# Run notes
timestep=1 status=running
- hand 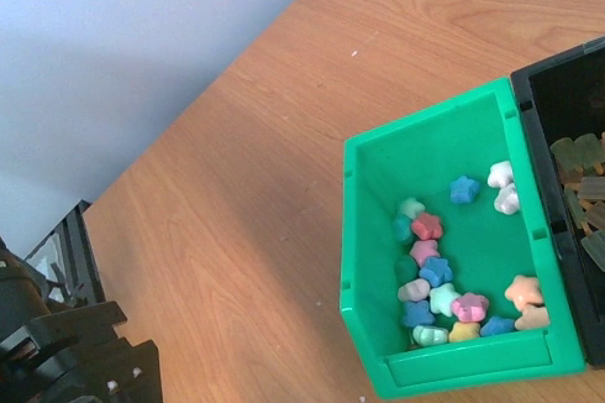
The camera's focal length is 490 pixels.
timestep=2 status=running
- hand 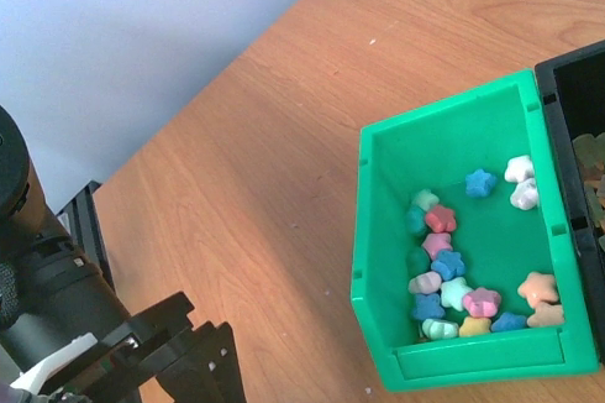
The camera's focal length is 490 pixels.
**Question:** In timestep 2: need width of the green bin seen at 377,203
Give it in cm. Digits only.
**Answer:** 12.0

